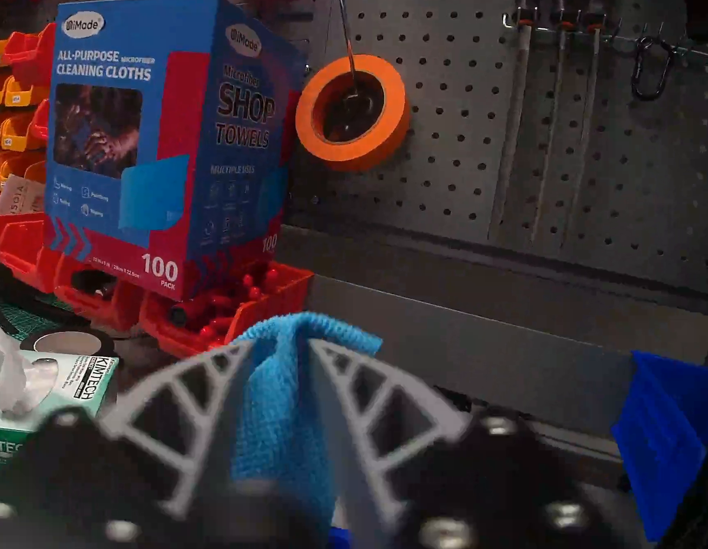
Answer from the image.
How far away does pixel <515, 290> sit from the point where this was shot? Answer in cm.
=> Around 42.0 centimetres.
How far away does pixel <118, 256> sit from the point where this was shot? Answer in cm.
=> Roughly 31.6 centimetres.
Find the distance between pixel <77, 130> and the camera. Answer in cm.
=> Estimated at 29.6 centimetres.
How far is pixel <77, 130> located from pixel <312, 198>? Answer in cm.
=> Close to 26.0 centimetres.
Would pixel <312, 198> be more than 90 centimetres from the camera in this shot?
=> No
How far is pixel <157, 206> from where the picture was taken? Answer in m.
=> The depth is 0.293 metres.
